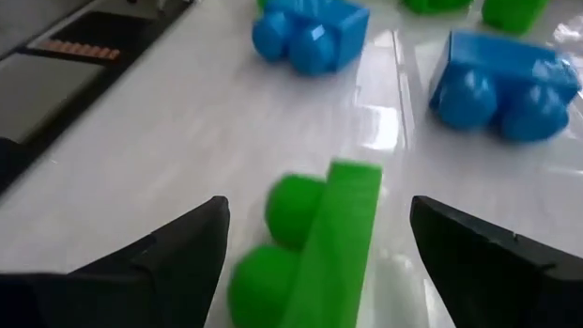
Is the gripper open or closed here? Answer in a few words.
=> It is open.
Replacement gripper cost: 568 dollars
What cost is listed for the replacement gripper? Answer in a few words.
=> 568 dollars
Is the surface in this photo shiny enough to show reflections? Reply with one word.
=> Yes
Could you estimate how far the green block at (320,232) is from the camera?
=> Roughly 9.2 cm.
what depth is the spot at pixel (124,32) at
=> Somewhere near 24.3 cm.
The spot at pixel (482,230) and the green block at (320,232): distance?
=> Straight line: 4.3 cm.
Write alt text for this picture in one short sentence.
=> Green and blue plastic blocks with rounded bumps lie on a glossy pale surface in front of a black gripper.
